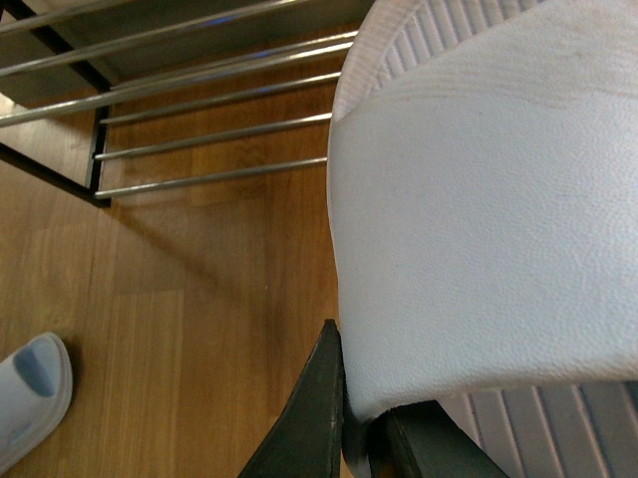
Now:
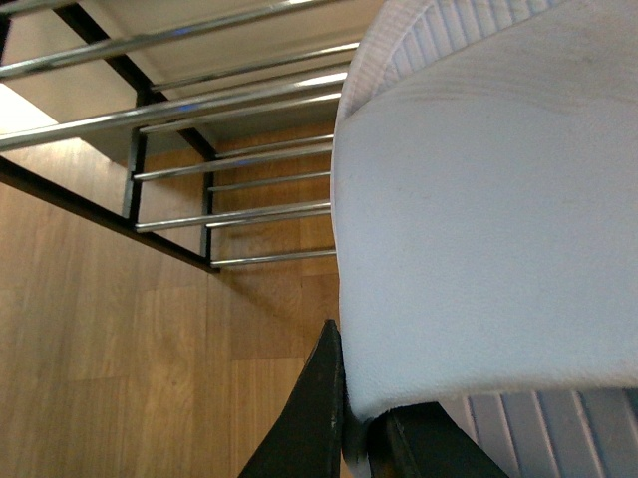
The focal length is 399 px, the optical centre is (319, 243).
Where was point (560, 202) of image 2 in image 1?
moved
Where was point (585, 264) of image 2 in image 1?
moved
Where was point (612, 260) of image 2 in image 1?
moved
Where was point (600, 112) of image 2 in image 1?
moved
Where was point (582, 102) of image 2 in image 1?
moved
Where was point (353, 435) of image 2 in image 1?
on the gripper
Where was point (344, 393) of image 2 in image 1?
on the gripper
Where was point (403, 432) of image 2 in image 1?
on the gripper
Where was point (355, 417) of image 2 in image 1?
on the gripper
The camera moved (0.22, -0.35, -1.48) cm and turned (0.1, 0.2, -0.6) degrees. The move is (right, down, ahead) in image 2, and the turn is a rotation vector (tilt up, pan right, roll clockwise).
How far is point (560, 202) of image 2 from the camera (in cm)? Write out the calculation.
In image 1: it moved, so can't triangulate
Depth by eye ≈ 6.8 cm
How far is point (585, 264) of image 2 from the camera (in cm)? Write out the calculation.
In image 1: it moved, so can't triangulate
Depth by eye ≈ 6.3 cm
